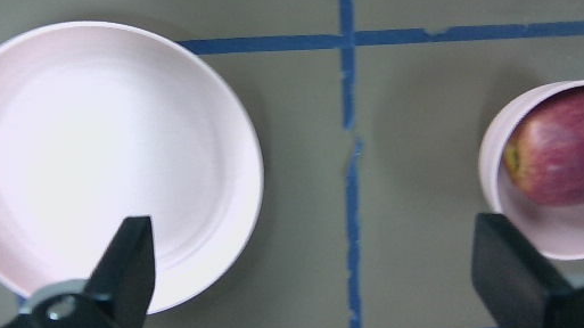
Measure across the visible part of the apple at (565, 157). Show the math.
Actual size ~ 7.0 cm
Endpoints: (565, 91), (565, 205)
Apparent size = 205 - 91 = 114 px
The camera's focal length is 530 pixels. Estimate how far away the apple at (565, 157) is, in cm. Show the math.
Distance = focal length * actual size / apparent size = 530 * 7.0 / 114 = 32.5 cm
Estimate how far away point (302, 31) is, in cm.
35.4
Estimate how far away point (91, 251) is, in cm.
36.5
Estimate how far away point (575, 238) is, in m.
0.36
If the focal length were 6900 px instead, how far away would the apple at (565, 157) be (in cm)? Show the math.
Distance = focal length * actual size / apparent size = 6900 * 7.0 / 114 = 423.7 cm
